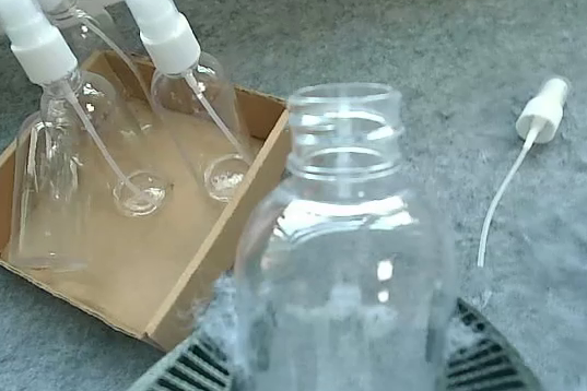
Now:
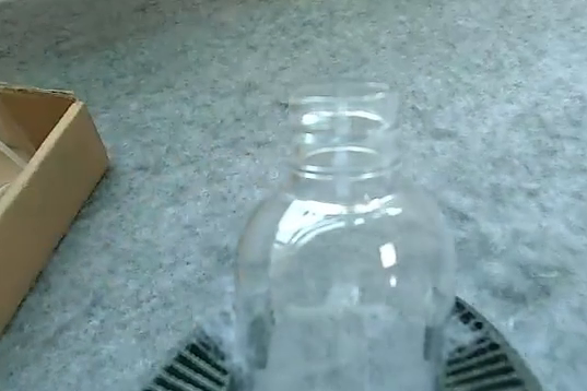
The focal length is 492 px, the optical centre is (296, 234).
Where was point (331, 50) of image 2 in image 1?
[492, 62]
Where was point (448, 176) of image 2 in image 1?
[583, 209]
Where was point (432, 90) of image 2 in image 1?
[582, 119]
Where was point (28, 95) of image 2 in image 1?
[247, 98]
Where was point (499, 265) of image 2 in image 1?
out of view
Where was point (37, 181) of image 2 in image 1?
[257, 177]
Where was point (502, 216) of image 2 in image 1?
out of view
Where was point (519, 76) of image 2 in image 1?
out of view
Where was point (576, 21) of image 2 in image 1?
out of view
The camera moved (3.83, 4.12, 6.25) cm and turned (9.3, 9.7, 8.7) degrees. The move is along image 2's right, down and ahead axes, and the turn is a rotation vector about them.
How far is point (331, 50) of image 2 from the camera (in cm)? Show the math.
Same point in image 1: (492, 62)
Lens distortion: small
Without the rotation = (492, 62) rotated by (-9.3, -9.7, -8.7) degrees = (375, 134)
Shift in y = 134 - 50 = 84 px
Pixels from centre = 134 - 234 = -100 px
Depth = (focal length * move down - pixels from centre * move ahead) / shift = (492 * 4.12 - (-100) * 6.25) / 84 = (2027.04 - (-625)) / 84 = 2652.04 / 84 = 31.6 cm
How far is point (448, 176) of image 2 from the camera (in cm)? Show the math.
Same point in image 1: (583, 209)
Lens distortion: small
Without the rotation = (583, 209) rotated by (-9.3, -9.7, -8.7) degrees = (480, 254)
Shift in y = 254 - 176 = 78 px
Pixels from centre = 254 - 234 = 20 px
Depth = (focal length * move down - pixels from centre * move ahead) / shift = (492 * 4.12 - 20 * 6.25) / 78 = (2027.04 - 125) / 78 = 1902.04 / 78 = 24.4 cm
